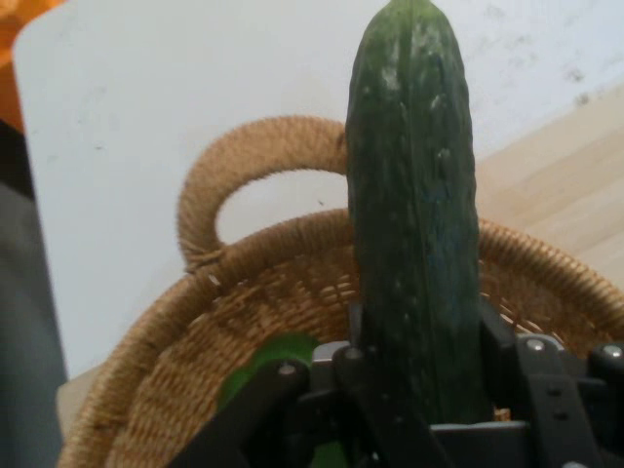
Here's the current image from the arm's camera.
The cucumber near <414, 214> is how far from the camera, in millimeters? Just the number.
143
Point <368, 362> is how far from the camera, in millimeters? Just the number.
130
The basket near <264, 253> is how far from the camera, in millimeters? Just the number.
269
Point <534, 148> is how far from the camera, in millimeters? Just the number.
330
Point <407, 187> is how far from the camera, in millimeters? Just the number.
142
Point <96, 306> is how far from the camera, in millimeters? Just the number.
387
